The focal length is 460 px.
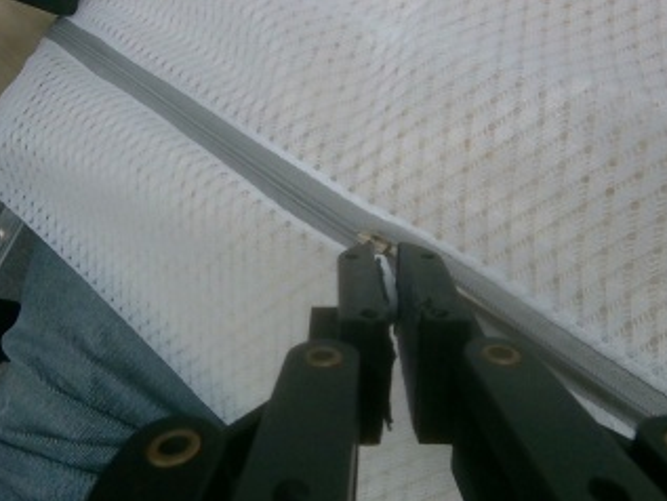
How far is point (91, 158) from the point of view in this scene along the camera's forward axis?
217 mm

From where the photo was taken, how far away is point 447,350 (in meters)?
0.08

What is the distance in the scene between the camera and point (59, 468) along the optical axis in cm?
24.8

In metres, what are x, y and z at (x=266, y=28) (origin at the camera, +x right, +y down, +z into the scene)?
(-0.030, -0.098, 0.202)

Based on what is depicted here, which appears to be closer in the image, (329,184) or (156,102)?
(329,184)

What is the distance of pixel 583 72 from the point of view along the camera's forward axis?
148 mm

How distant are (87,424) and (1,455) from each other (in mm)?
60

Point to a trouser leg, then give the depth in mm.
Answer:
(66, 377), 265 mm

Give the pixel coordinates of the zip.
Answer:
(215,146)

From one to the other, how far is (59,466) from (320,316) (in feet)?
0.78

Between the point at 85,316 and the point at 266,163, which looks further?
the point at 85,316

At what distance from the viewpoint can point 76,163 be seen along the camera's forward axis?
0.22 meters

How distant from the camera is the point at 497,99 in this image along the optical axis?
0.16 meters

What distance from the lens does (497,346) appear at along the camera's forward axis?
73mm

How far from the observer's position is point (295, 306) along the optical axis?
17.3 cm

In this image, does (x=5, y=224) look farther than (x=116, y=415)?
Yes

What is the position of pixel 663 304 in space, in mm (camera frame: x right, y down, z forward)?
(96, 16, 130)

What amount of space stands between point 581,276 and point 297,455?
119 mm

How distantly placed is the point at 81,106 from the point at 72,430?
0.18 metres
